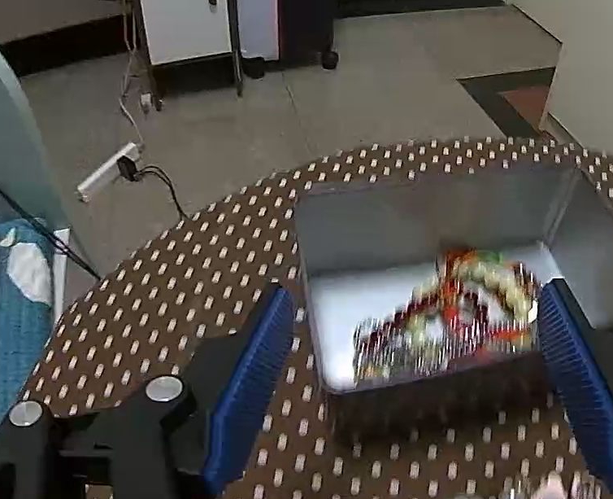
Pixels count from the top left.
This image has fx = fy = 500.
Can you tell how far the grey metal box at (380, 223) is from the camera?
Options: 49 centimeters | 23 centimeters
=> 23 centimeters
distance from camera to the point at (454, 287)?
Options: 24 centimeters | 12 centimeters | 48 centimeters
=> 24 centimeters
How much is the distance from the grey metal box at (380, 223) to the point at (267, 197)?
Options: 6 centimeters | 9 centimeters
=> 9 centimeters
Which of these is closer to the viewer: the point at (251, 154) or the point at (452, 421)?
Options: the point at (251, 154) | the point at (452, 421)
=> the point at (452, 421)
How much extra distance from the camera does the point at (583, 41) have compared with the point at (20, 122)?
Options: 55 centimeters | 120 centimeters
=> 55 centimeters
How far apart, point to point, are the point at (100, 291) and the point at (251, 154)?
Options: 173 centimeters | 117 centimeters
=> 117 centimeters
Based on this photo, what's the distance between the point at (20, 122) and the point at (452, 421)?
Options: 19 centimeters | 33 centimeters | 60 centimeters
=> 60 centimeters
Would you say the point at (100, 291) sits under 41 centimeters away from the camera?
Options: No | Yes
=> Yes
